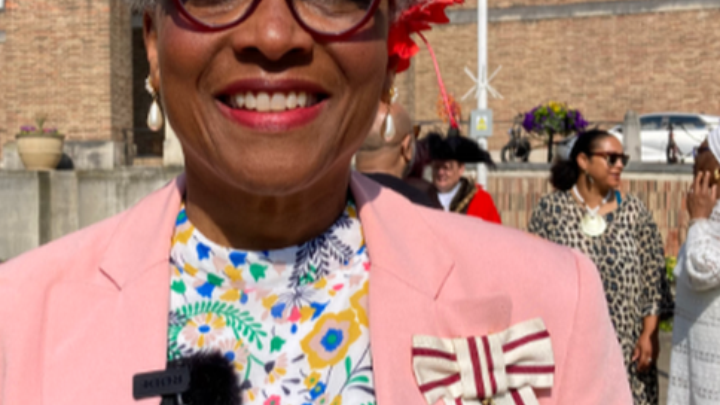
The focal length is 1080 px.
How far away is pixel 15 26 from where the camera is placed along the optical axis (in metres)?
22.0

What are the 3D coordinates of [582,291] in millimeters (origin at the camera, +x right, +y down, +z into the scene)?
(361, 143, 1840)

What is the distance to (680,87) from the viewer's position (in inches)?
1215

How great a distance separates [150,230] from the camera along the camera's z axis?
1875mm

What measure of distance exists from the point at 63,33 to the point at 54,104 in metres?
1.53

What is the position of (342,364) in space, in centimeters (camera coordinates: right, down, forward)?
(-3, 27, 183)

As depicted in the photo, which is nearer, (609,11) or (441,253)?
(441,253)

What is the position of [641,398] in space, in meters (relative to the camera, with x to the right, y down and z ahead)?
(1.65, 1.15, 6.72)

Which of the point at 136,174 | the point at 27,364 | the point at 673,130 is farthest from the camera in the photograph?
the point at 673,130

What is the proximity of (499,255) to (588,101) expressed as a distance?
30.3m

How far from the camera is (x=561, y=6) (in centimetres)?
3146

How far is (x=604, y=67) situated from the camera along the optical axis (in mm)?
31187

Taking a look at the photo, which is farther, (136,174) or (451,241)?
(136,174)

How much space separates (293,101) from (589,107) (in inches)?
1197

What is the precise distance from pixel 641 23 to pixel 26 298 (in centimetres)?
3071

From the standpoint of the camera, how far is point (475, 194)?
24.5ft

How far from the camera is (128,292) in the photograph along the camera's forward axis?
5.85 feet

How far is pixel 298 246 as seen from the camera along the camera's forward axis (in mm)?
1921

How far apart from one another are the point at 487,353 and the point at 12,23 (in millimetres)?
21903

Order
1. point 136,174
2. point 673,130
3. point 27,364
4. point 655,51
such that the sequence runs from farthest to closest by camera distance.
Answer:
point 655,51
point 673,130
point 136,174
point 27,364

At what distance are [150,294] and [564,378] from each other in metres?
0.68

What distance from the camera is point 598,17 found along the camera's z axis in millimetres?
31155

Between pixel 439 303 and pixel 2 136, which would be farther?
pixel 2 136
